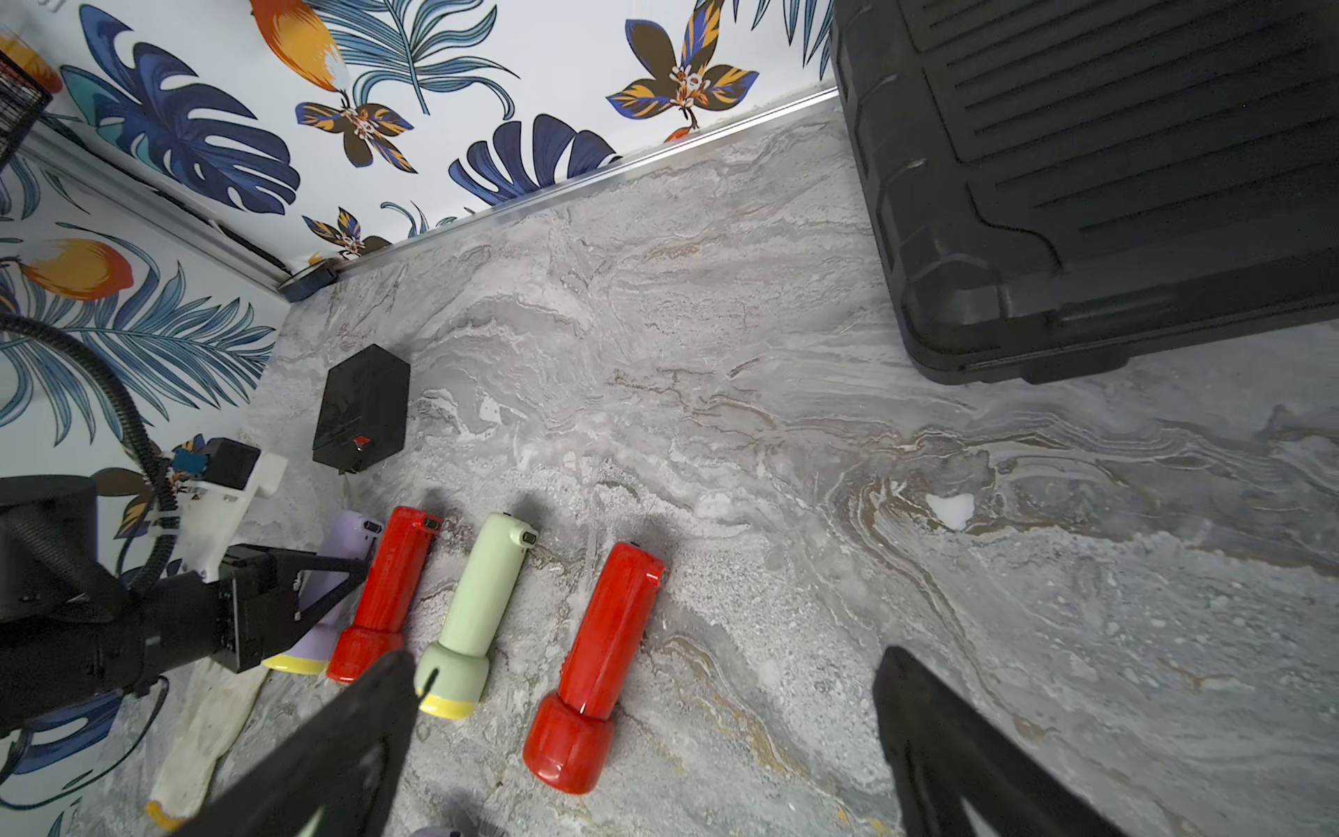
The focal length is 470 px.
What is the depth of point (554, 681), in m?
0.308
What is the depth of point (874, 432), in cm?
27.6
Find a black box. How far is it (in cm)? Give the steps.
Location: (365, 402)
Opposite edges: (322, 401), (407, 418)
Apparent size = √((407 − 322)² + (418 − 401)²) = 87 px
True size ≈ 8.3 cm
Depth = focal length × true size ÷ apparent size = 470 × 8.3 ÷ 87 = 44.8 cm
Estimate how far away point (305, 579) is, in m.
0.396
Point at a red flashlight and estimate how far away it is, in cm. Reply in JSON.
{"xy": [569, 739], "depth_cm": 24.9}
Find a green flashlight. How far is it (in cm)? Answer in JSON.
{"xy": [457, 655], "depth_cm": 30.8}
